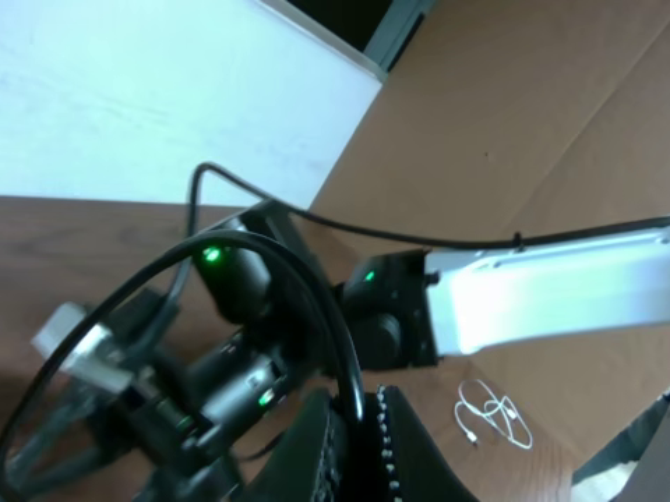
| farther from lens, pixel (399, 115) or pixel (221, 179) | Pixel (399, 115). |
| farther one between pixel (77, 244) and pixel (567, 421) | Pixel (567, 421). |
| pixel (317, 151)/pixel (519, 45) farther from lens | Pixel (317, 151). |
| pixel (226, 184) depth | 88.3 cm. |
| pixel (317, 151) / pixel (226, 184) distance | 24.4 cm. |
